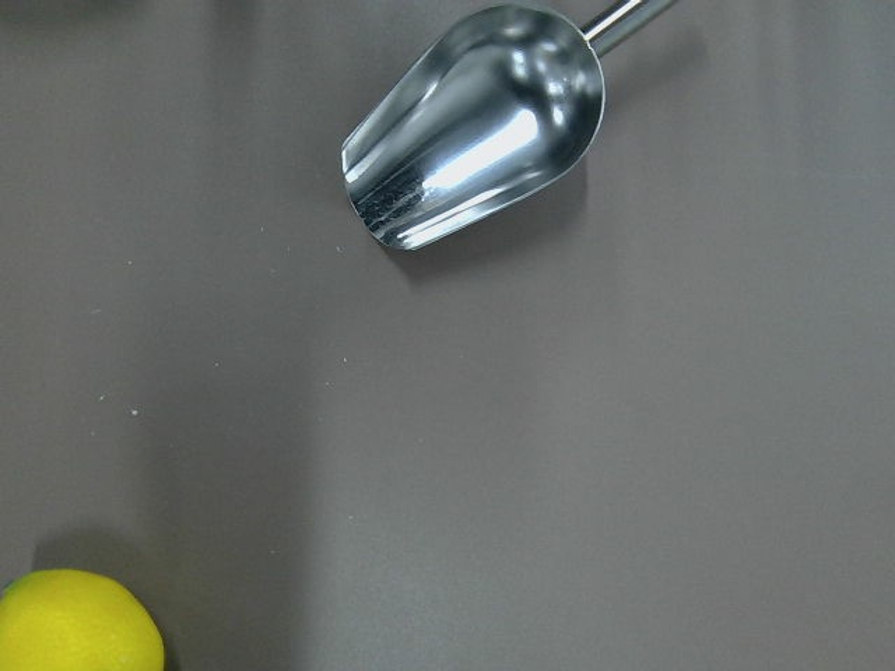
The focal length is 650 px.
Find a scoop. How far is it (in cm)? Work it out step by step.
Pixel: (483, 133)
Opposite edges: (445, 34), (570, 168)
Apparent size = sqrt((570 - 445)**2 + (168 - 34)**2) = 183 px
Real size ~ 9.6 cm
Distance from the camera = focal length * real size / apparent size = 650 * 9.6 / 183 = 34.1 cm
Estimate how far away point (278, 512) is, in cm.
35.7
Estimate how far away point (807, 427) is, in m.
0.371
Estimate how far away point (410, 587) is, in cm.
35.8
